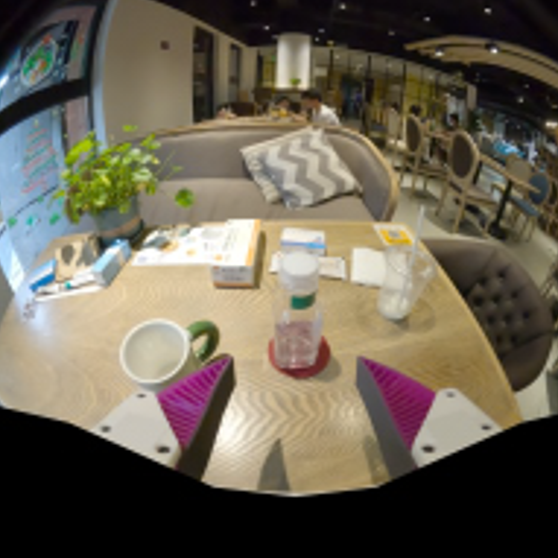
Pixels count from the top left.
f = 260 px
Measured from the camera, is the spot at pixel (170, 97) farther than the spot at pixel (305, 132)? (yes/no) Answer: Yes
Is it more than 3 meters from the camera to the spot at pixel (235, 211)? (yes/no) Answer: No
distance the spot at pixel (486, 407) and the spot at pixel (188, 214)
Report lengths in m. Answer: Estimated: 1.263 meters.
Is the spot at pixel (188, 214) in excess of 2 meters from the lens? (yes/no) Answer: No
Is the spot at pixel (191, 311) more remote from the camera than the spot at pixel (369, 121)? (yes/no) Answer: No
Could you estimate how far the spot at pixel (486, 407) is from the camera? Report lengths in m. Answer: That's 0.254 meters.
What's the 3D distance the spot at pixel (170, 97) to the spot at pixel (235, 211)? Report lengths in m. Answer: Looks like 2.291 meters.
